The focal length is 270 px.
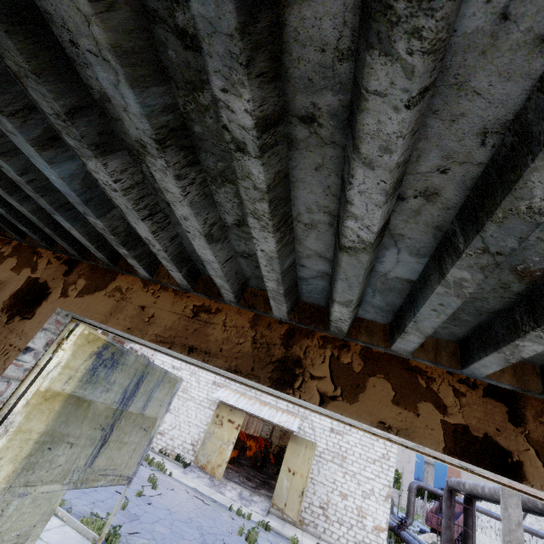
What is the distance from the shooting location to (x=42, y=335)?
9.64ft

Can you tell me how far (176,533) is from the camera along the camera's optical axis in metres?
8.95

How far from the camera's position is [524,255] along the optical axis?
4.17 ft

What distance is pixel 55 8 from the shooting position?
110 cm

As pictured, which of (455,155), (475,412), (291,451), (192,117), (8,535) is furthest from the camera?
(291,451)

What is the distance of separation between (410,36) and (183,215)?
1398 mm

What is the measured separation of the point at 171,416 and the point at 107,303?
20378 mm

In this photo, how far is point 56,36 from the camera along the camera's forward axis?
1.21 meters

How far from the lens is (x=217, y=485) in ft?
53.2

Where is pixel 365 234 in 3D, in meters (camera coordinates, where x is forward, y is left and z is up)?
(1.29, -0.45, 0.18)

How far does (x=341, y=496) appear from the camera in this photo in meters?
16.2

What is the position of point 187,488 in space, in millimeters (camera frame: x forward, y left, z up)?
(13617, 4234, -10830)

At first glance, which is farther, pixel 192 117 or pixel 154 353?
pixel 154 353

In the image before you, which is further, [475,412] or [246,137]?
[475,412]

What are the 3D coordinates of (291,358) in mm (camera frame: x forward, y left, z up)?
(2416, -177, -766)

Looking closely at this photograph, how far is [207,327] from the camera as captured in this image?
8.79 ft

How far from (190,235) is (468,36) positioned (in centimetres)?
164

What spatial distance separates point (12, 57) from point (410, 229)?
1972 millimetres

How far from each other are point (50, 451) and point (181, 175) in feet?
12.6

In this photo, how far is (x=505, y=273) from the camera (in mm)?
1397

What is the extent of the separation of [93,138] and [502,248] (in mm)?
2052

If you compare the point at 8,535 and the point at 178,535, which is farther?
the point at 178,535

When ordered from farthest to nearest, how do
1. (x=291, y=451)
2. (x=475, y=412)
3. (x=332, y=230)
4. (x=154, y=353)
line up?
(x=154, y=353), (x=291, y=451), (x=475, y=412), (x=332, y=230)
